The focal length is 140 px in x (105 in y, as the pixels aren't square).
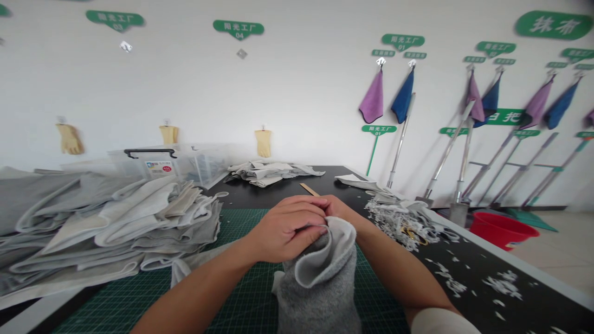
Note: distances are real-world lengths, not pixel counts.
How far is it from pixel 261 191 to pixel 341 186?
1.636 feet

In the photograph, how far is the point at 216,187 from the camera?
85.4cm

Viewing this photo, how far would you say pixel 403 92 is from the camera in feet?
3.667

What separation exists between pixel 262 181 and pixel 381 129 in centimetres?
121.4

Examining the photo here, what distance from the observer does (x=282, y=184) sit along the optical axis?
1.035 meters

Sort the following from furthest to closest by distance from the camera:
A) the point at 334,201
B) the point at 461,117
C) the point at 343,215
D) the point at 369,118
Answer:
the point at 461,117 > the point at 369,118 > the point at 334,201 > the point at 343,215

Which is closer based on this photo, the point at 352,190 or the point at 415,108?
the point at 352,190

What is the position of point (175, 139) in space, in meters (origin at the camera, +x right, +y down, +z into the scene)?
(-1.031, -0.301, 1.235)

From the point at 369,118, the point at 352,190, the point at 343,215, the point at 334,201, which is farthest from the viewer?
the point at 369,118

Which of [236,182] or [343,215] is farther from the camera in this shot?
[236,182]

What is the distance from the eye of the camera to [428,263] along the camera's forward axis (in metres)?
0.354

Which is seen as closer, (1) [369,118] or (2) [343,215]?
(2) [343,215]

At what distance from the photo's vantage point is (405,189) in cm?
154.1

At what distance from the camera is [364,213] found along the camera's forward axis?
0.572m

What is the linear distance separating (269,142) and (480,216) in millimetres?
2252

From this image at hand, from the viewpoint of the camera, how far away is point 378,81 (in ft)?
3.536

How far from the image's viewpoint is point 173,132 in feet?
3.998

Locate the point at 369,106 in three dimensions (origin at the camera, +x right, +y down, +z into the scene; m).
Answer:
(0.607, -0.638, 1.145)

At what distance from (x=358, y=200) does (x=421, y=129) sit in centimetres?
127.8

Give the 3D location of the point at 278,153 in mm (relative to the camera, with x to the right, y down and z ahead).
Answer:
(-132, -143, 1263)

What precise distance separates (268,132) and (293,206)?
1.157m

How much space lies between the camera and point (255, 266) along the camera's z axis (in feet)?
0.926

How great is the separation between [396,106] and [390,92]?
15.6cm
